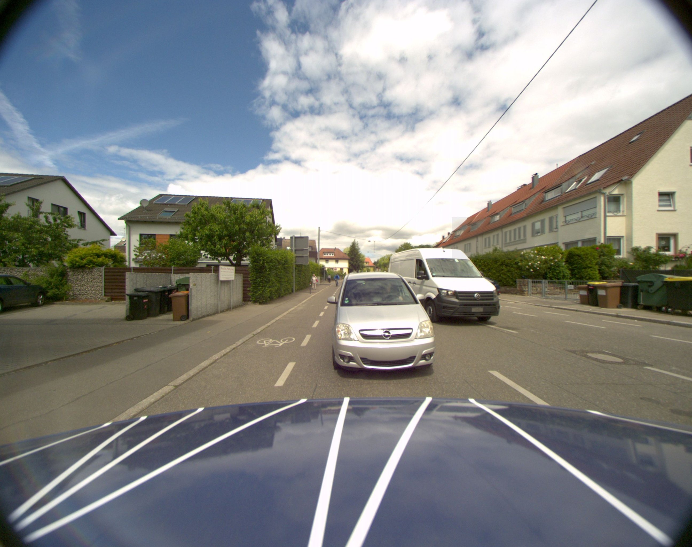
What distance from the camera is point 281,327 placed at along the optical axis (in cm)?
813

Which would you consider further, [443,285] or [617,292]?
[617,292]

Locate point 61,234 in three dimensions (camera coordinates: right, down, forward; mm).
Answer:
(-20505, -2983, 17397)

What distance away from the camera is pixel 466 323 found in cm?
807

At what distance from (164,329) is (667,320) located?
53.6ft

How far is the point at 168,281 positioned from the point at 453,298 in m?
12.8

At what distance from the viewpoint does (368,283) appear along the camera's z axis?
16.8 ft

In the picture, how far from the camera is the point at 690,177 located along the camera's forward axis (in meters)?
16.1

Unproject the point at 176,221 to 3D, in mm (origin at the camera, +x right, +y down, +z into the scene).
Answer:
(-15987, -5088, 22711)

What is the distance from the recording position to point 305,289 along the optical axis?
24927 millimetres

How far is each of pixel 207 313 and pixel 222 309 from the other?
1110 millimetres

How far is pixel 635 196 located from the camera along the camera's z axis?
16.3 meters

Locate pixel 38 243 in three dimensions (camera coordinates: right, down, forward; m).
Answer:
(-20.53, -2.15, 16.15)

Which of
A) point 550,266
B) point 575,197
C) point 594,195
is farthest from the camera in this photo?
point 575,197

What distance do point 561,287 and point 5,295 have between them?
28.2m

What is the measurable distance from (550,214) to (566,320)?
20036 mm

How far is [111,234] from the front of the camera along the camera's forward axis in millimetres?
28476

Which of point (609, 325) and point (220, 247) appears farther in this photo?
point (220, 247)

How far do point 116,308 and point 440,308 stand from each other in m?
14.6

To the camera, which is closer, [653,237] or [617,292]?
[617,292]

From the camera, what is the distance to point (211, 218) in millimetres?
12617

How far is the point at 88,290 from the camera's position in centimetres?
1282

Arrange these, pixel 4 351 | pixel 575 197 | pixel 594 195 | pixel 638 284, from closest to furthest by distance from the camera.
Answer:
pixel 4 351 → pixel 638 284 → pixel 594 195 → pixel 575 197
